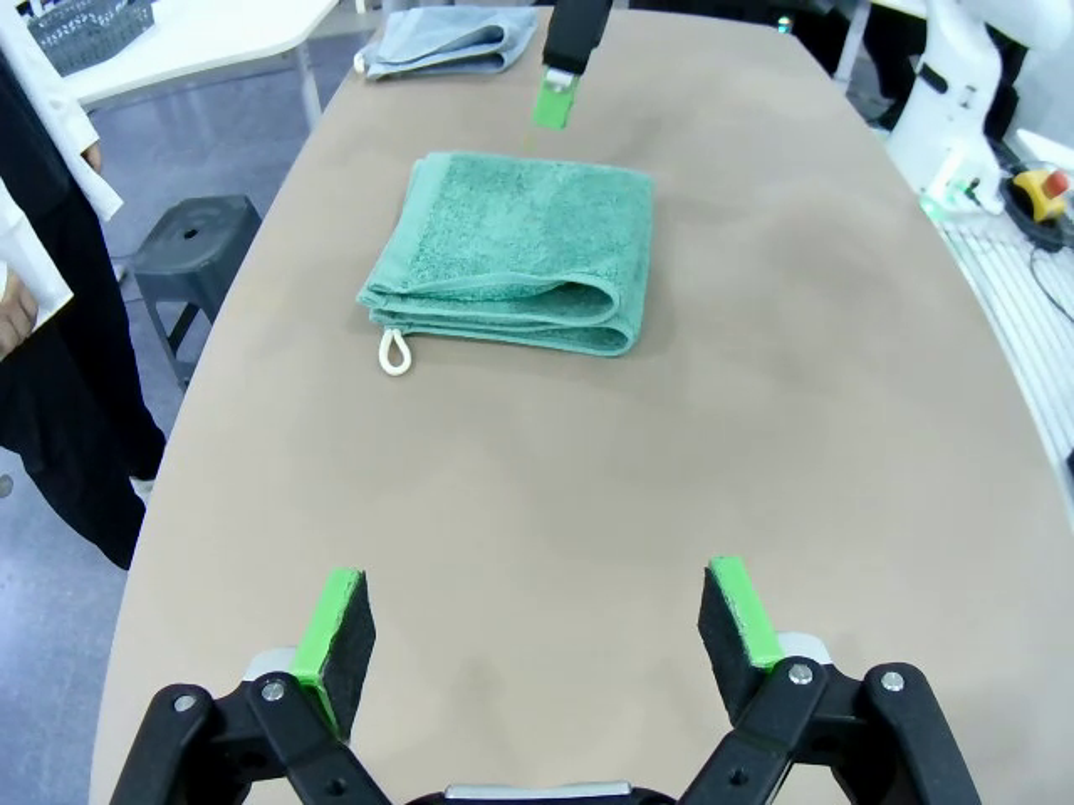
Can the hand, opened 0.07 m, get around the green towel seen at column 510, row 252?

no

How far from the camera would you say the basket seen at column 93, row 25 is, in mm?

742 mm

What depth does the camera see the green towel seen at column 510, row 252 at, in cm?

38.6 cm

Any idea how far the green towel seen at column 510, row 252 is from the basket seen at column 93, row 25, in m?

1.081 m

